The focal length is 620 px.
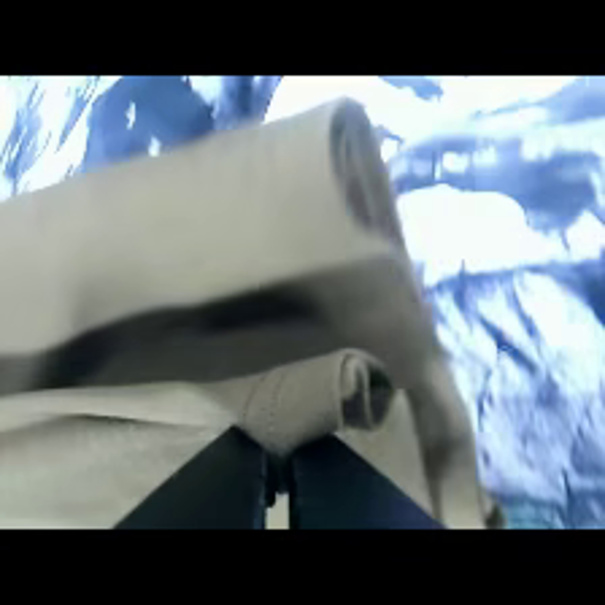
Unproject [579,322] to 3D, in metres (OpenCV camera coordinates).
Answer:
(0.091, -0.004, 0.179)

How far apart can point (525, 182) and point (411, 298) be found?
47mm

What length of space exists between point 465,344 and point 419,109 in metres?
0.07

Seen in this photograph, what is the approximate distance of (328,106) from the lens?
178mm

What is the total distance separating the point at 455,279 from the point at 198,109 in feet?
0.31

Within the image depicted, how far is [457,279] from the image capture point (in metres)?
0.19

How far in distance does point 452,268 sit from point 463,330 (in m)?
0.02

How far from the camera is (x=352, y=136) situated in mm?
179

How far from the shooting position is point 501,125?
0.17 metres

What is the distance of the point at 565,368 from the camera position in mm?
186

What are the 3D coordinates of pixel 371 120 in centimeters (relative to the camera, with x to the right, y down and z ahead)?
(3.1, -6.1, 17.5)

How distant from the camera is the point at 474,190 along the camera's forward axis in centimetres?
17.4

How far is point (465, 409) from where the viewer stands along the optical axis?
0.20 m

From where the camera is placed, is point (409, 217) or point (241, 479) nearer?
point (241, 479)

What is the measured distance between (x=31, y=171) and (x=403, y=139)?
0.13m

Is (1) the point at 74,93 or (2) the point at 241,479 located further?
(1) the point at 74,93

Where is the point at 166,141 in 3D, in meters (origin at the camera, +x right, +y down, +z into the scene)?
(-0.031, -0.063, 0.201)

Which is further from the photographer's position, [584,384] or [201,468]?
[584,384]

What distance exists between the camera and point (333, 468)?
4.76 inches

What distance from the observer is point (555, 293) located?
7.01 inches

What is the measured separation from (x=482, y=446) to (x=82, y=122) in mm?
173
